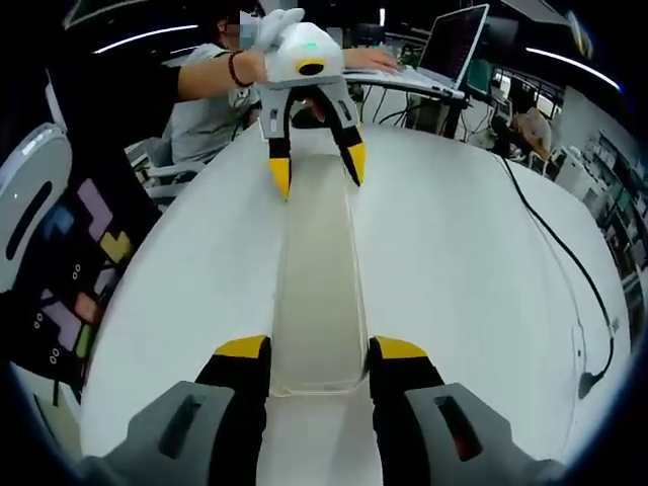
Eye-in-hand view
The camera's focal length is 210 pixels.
> Depth of point (241, 239) from the viewer (millimetres)? Number only.
203
> How far is point (449, 196) from where the picture was taken (millimetres)? Number only.
242
> What's the range from the camera to point (257, 304) (millimetres)? Number only.
159
> I'm trying to figure out if point (165, 243) or point (438, 180) is closer to the camera. Which?
point (165, 243)
> Checking: how far is point (474, 384) from my camera right now (millimetres)? Number only.
105
> I need to know: is point (464, 372) over 50 mm from the camera? Write 1 for yes and 0 for no.
1
> What's the as-the-crow-flies distance from point (449, 196) to point (165, 243) (millimetres)? Number only.
359
